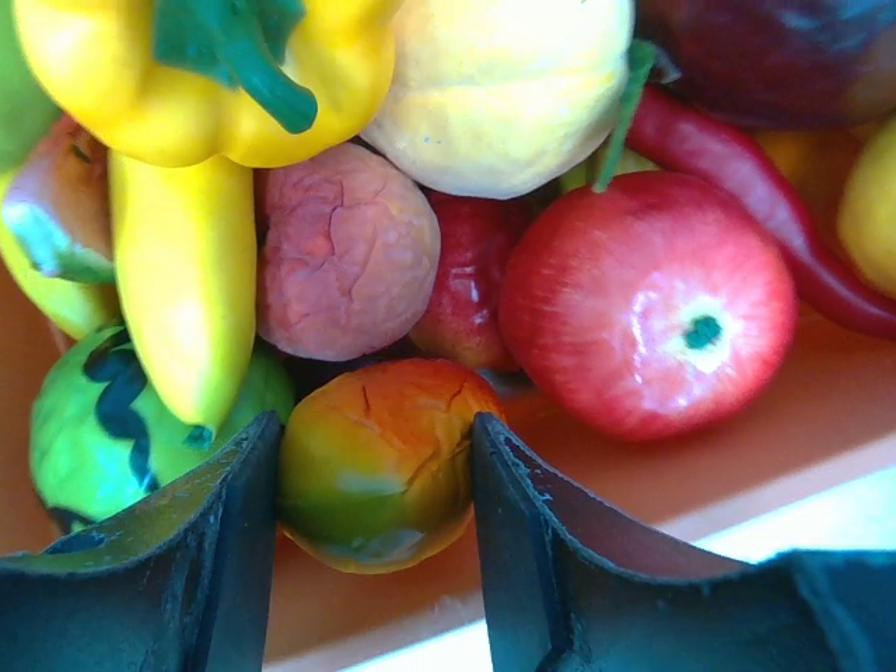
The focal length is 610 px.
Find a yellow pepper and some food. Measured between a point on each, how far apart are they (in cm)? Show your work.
Yellow pepper: pixel (249, 80), depth: about 10.4 cm
Food: pixel (373, 476), depth: about 12.1 cm
Difference across the image: about 7.5 cm
Depth difference = 12.1 - 10.4 = 1.7 cm
Total distance = sqrt(difference across the image^2 + depth difference^2) = sqrt(7.5^2 + 1.7^2) = 7.7 cm
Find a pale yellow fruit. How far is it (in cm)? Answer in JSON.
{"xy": [497, 115], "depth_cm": 14.4}
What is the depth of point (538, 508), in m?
0.085
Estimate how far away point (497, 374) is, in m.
0.245
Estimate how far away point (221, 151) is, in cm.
12.9
